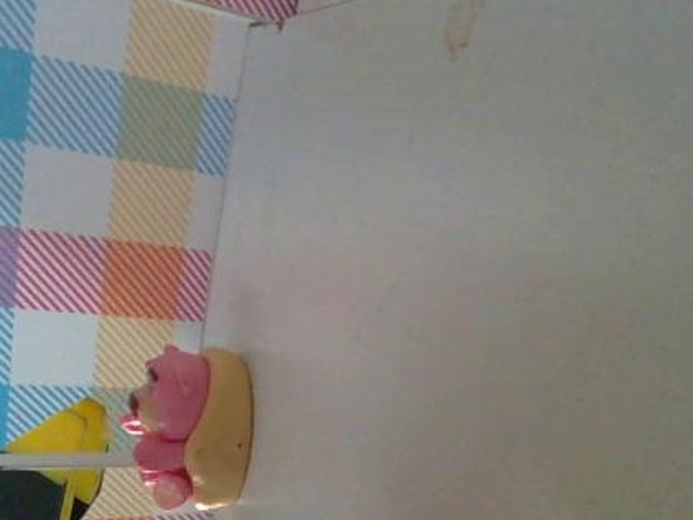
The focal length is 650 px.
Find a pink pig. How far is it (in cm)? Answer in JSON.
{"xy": [168, 405], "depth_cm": 22.9}
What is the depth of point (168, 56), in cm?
69.0
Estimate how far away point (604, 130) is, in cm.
9.7
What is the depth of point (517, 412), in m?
0.111
